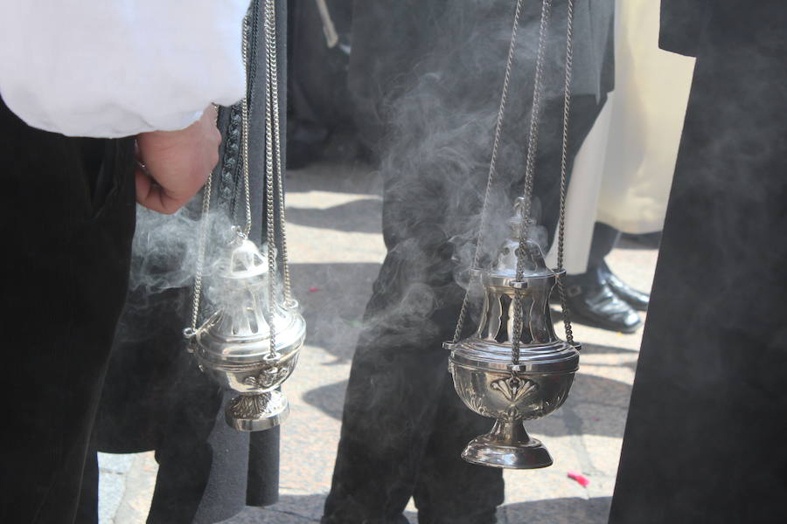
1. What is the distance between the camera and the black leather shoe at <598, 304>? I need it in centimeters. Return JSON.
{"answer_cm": 253.7}
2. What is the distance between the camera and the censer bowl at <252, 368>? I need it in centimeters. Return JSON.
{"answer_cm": 141.5}
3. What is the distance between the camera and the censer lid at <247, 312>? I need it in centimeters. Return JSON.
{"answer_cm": 143.3}
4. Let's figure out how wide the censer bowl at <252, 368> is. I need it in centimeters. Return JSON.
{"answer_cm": 13.5}
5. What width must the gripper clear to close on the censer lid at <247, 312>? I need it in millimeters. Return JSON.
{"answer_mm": 99}
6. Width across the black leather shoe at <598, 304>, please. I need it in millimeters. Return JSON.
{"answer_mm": 86}
